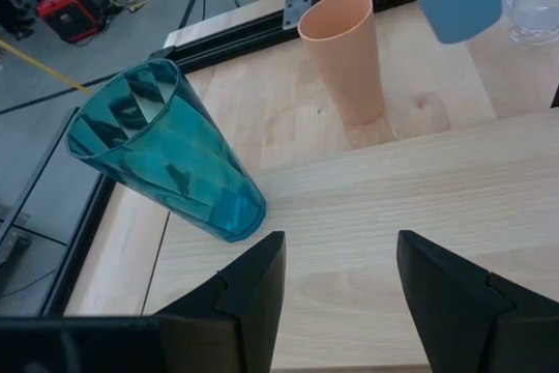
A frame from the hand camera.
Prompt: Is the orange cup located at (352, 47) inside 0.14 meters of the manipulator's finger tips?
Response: No.

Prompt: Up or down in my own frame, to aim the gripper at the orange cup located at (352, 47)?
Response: Go up.

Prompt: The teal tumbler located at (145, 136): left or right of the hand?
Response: Hmm, left.

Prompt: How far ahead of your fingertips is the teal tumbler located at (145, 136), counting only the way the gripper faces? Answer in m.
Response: Estimated 0.101 meters.

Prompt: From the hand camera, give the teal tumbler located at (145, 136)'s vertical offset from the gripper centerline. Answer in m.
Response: Around 0.018 meters up, I think.

